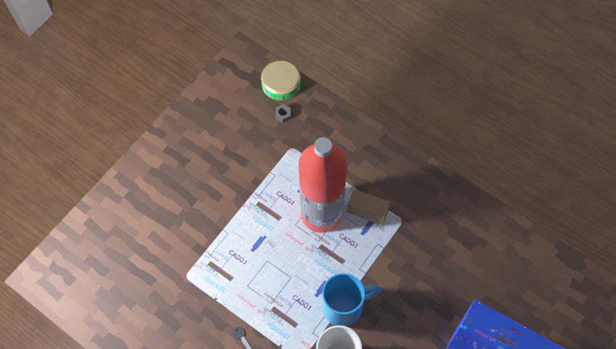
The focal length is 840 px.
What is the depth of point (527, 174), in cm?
262.6
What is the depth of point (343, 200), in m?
1.619
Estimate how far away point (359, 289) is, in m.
1.601
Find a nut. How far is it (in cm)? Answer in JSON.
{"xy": [281, 109], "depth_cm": 181.4}
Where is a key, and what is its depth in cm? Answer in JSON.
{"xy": [240, 336], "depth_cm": 161.7}
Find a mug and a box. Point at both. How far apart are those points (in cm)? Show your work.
Mug: at (345, 298), depth: about 164.5 cm
Box: at (368, 207), depth: about 168.4 cm
Offset across the image: about 18.3 cm
Depth offset = 168.4 - 164.5 = 3.9 cm
Total distance = sqrt(offset across the image^2 + depth offset^2) = sqrt(18.3^2 + 3.9^2) = 18.7 cm
